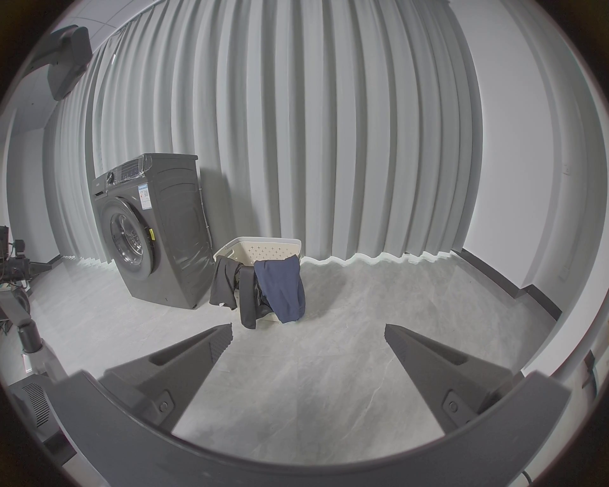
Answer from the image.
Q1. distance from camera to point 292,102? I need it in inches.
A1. 32 inches

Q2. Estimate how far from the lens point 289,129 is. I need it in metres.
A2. 0.88 metres

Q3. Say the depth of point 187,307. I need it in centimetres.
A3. 78 centimetres

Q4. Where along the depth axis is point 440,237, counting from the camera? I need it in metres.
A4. 1.21 metres

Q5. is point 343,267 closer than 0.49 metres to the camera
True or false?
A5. False

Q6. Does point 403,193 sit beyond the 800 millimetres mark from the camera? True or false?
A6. True

